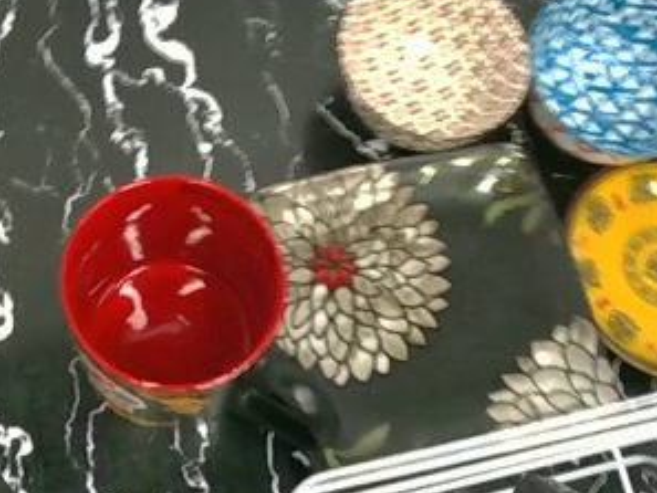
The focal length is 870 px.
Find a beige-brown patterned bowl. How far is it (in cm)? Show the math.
Location: (434, 49)
Edge pixels: (339, 59), (527, 59)
Size in pixels = 527 - 339 = 188 px
Real size: about 11.3 cm
Distance from the camera = focal length * real size / size in pixels = 870 * 11.3 / 188 = 52.3 cm
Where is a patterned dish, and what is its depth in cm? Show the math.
Location: (439, 326)
Edge pixels: (375, 167), (437, 441)
Size in pixels = sqrt((437 - 375)^2 + (441 - 167)^2) = 281 px
Real size: about 16.9 cm
Distance from the camera = focal length * real size / size in pixels = 870 * 16.9 / 281 = 52.3 cm
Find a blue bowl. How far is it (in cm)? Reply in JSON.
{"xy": [620, 71], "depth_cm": 53.5}
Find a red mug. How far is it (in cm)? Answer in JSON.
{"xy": [173, 266], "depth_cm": 49.3}
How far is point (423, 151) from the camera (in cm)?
55.2
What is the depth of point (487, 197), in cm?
53.6
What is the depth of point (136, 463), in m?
0.482
